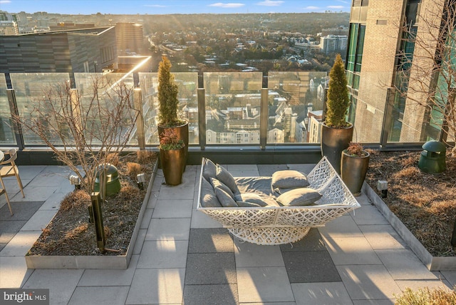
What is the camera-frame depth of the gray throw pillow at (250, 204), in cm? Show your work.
Edges: (237, 204), (261, 206)
Real size across the view ≈ 27.3 cm
Apparent size = √((261 - 237)² + (206 - 204)²) = 24 px
Focal length ≈ 370 px
Distance from the camera = focal length × real size / apparent size = 370 × 27.3 / 24 = 420.9 cm
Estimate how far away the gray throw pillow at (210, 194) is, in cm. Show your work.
Edges: (202, 178), (215, 207)
Real size across the view ≈ 36.3 cm
Apparent size = √((215 - 202)² + (207 - 178)²) = 32 px
Distance from the camera = focal length × real size / apparent size = 370 × 36.3 / 32 = 419.7 cm
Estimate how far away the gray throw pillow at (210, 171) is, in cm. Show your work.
Edges: (209, 159), (209, 181)
Real size across the view ≈ 29.0 cm
Apparent size = 181 - 159 = 22 px
Distance from the camera = focal length × real size / apparent size = 370 × 29.0 / 22 = 487.7 cm
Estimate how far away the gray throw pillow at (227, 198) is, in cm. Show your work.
Edges: (214, 188), (232, 207)
Real size across the view ≈ 29.8 cm
Apparent size = √((232 - 214)² + (207 - 188)²) = 26 px
Distance from the camera = focal length × real size / apparent size = 370 × 29.8 / 26 = 424.1 cm
